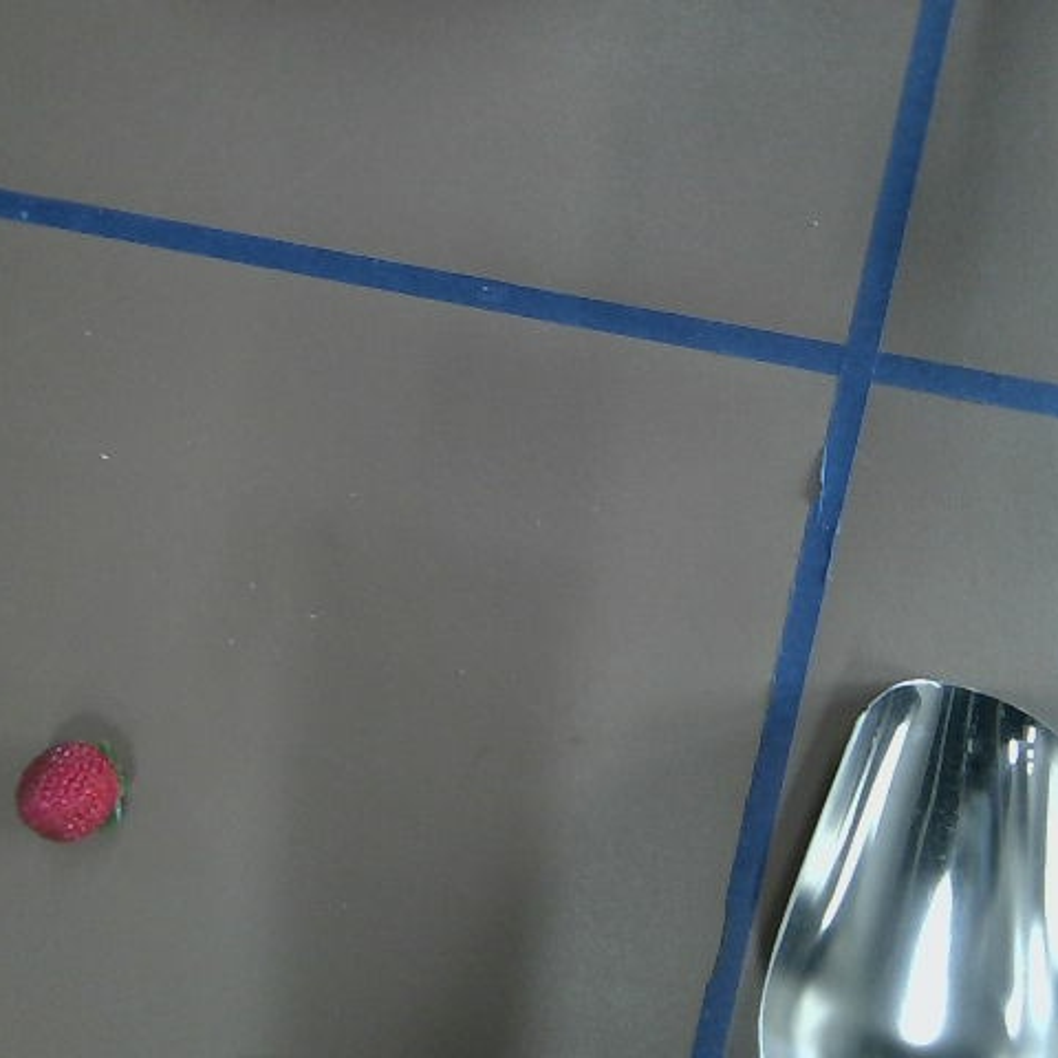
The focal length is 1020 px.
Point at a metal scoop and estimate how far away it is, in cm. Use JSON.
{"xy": [942, 935], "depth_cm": 30.2}
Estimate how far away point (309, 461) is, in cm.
34.5
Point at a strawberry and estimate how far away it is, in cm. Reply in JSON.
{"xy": [71, 783], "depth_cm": 33.0}
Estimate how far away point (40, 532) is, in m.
0.355
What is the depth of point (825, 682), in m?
0.327
